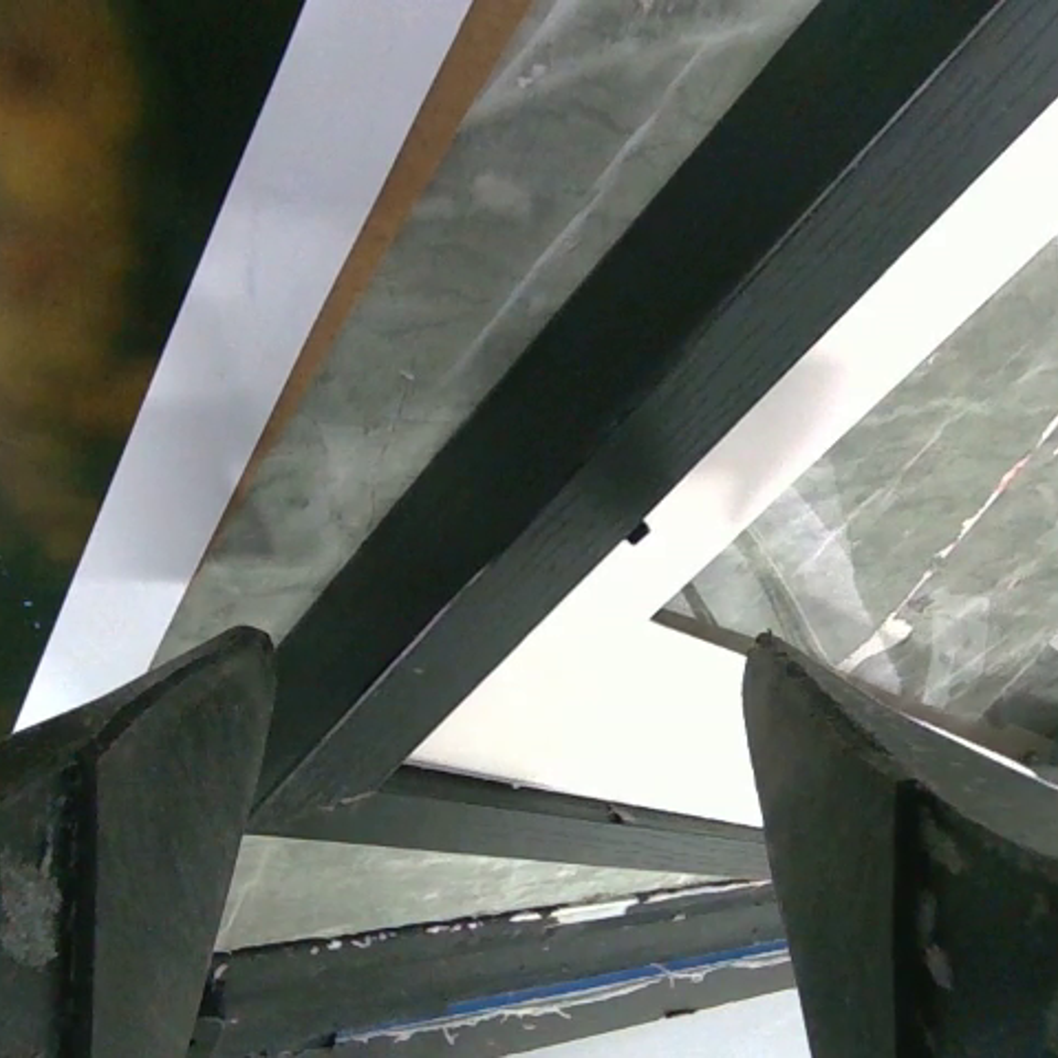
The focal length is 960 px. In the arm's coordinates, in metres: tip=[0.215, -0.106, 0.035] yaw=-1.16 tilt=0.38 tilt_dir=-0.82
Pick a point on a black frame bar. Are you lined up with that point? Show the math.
Black frame bar: pixel (904, 87)
Going straight down, the gripper lands at: (488, 613)
Error right in the image ≈ 0.053 m
Error up in the image ≈ 0.077 m
Image right, in the arm's axes = (cos(yaw), sin(yaw)) = (cos(-1.16), sin(-1.16)) = (0.399, -0.917)
Image up, in the arm's axes = (-sin(yaw), cos(yaw)) = (0.917, 0.399)
Move = error right × image right + error up × image up = 0.053 × (0.399, -0.917) + 0.077 × (0.917, 0.399) = (0.092, -0.018) m
Target = tip + move = (0.215, -0.106) + (0.092, -0.018) = (0.307, -0.124) m
Length of the move = √(0.092² + (-0.018)²) = 0.094 m
Lined up (within 0.02 m)? 0.094 ≥ 0.02, so no
